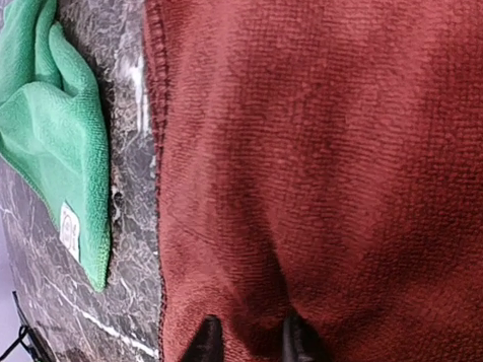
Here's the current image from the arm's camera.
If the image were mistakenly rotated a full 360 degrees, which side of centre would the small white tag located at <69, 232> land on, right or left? left
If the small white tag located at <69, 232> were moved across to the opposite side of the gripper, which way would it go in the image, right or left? right
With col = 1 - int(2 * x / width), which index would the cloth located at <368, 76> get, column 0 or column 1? column 0
